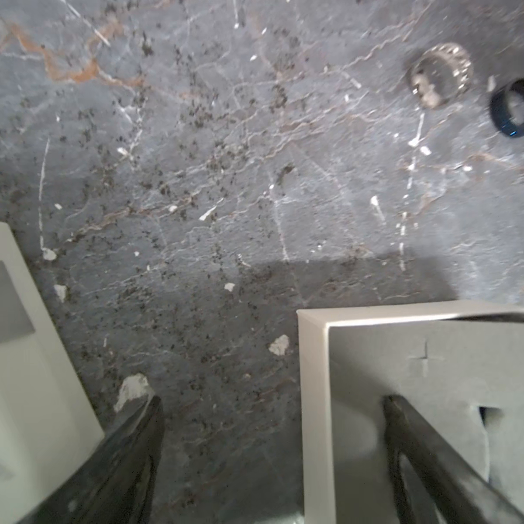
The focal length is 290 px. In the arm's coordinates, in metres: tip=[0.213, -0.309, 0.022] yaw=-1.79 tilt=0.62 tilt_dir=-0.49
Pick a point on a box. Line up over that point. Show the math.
Box: pixel (313, 408)
Going straight down, the gripper lands at: (268, 403)
Gap right in the picture ≈ 0.011 m
Gap up in the picture ≈ 0.005 m
Picture right, in the arm's axes = (cos(yaw), sin(yaw)) = (cos(-1.79), sin(-1.79)) = (-0.217, -0.976)
Picture up, in the arm's axes = (-sin(yaw), cos(yaw)) = (0.976, -0.217)
Move = gap right × picture right + gap up × picture up = 0.011 × (-0.217, -0.976) + 0.005 × (0.976, -0.217) = (0.002, -0.012) m
Target = tip + move = (0.213, -0.309) + (0.002, -0.012) = (0.215, -0.321) m
Distance to move = √(0.002² + (-0.012)²) = 0.012 m
Lined up already (within 0.02 m)? 0.012 < 0.02, so yes
